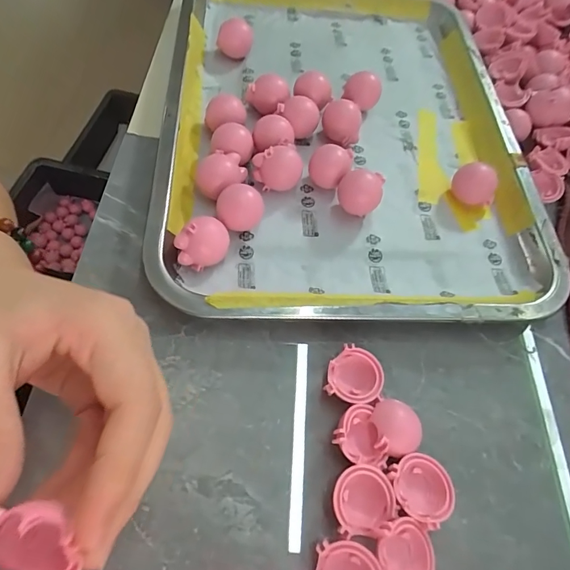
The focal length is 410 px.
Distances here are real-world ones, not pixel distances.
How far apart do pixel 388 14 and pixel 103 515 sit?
1.541 feet

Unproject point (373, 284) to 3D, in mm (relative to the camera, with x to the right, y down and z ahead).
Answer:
(57, -1, 264)

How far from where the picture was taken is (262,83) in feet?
0.981

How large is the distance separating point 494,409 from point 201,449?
0.163 metres

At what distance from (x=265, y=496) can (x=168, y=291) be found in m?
0.115

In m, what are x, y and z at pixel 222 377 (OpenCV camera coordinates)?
(-0.034, 0.051, 0.225)

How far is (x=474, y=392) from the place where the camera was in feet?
0.773

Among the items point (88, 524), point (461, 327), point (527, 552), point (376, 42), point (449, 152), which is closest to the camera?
point (88, 524)

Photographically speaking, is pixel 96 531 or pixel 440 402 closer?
pixel 96 531

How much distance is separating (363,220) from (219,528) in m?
0.201

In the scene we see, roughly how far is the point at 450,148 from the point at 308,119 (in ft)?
0.407

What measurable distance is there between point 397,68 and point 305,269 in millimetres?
243

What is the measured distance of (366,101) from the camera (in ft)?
1.128

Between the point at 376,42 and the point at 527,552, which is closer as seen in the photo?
the point at 527,552

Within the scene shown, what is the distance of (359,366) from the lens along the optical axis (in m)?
0.224

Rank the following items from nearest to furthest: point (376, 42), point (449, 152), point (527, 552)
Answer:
point (527, 552) → point (449, 152) → point (376, 42)

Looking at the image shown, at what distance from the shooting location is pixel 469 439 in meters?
0.224

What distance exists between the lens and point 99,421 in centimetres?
17.6

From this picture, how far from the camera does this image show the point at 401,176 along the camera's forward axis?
0.309 metres

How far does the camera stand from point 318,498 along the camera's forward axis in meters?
0.204

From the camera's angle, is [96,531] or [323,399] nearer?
[96,531]

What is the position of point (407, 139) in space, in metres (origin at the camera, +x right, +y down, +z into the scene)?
(0.097, -0.115, 0.321)

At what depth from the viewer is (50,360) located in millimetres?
177
